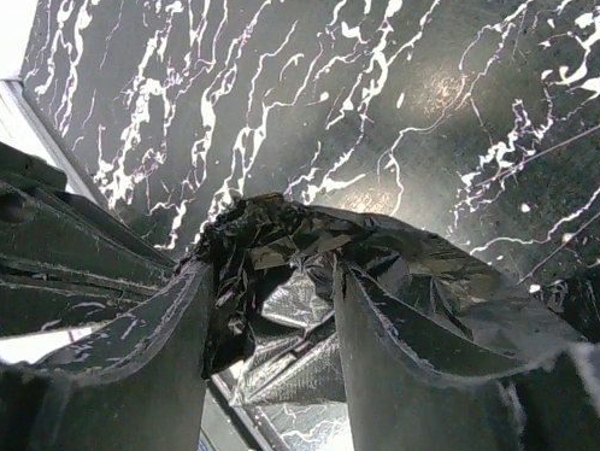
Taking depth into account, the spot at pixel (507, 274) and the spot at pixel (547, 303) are 2.6 centimetres apart.
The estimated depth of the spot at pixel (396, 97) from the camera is 31.3 centimetres.
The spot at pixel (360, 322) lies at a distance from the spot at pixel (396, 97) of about 24.1 centimetres.
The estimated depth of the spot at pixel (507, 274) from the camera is 29.1 centimetres.
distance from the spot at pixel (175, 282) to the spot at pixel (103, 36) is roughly 46.2 centimetres
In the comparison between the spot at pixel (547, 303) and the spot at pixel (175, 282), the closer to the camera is the spot at pixel (175, 282).
